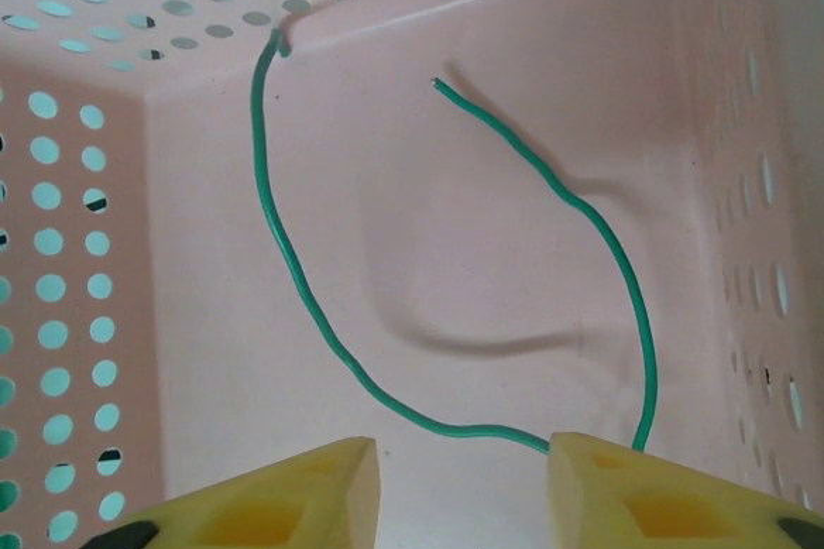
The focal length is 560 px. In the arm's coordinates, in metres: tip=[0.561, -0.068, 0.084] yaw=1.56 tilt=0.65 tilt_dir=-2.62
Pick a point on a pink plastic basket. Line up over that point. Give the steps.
Pink plastic basket: pixel (653, 48)
Spot straight below the gripper: (545, 402)
Offset right in the image: about 0.032 m
Offset up in the image: about 0.089 m
Image right, in the arm's axes = (cos(yaw), sin(yaw)) = (cos(1.56), sin(1.56)) = (0.011, 1.000)
Image up, in the arm's axes = (-sin(yaw), cos(yaw)) = (-1.000, 0.011)
Move = offset right * image right + offset up * image up = 0.032 * (0.011, 1.000) + 0.089 * (-1.000, 0.011) = (-0.089, 0.033) m
Target = tip + move = (0.561, -0.068) + (-0.089, 0.033) = (0.472, -0.035) m
Distance to move = sqrt((-0.089)^2 + 0.033^2) = 0.095 m
Lined up already (within 0.02 m)? 0.095 >= 0.02, so no
